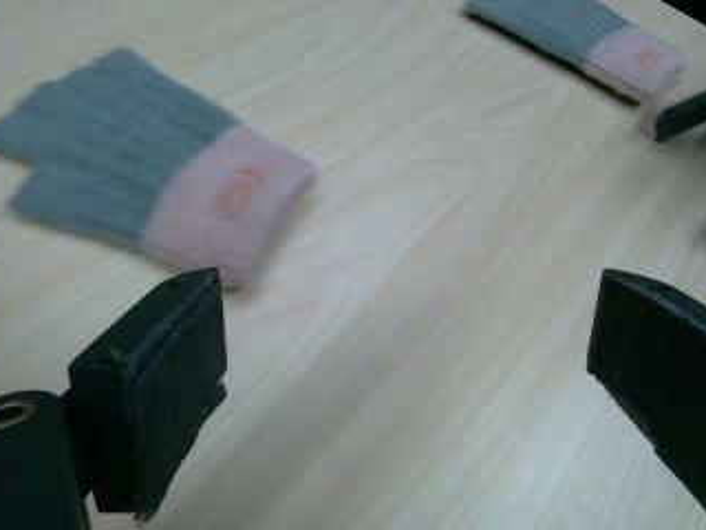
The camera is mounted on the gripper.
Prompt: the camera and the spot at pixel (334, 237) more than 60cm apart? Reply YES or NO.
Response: NO

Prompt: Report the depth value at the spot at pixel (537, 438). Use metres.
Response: I'd estimate 0.208m.

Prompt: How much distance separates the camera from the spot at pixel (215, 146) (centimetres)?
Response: The spot at pixel (215, 146) sits about 23.8cm away.

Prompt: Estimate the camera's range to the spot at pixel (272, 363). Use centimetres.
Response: The camera is 20.7cm from the spot at pixel (272, 363).

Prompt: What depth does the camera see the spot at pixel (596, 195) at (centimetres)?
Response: Around 29.1cm.

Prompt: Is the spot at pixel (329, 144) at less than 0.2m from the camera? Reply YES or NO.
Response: NO

